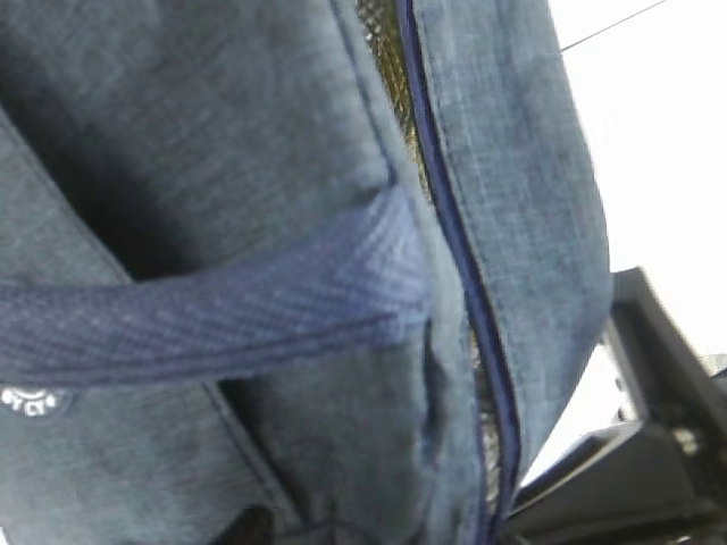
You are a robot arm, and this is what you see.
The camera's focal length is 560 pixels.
Prompt: Less than 6 cm between the lens and the surface at (255, 528)?
Response: No.

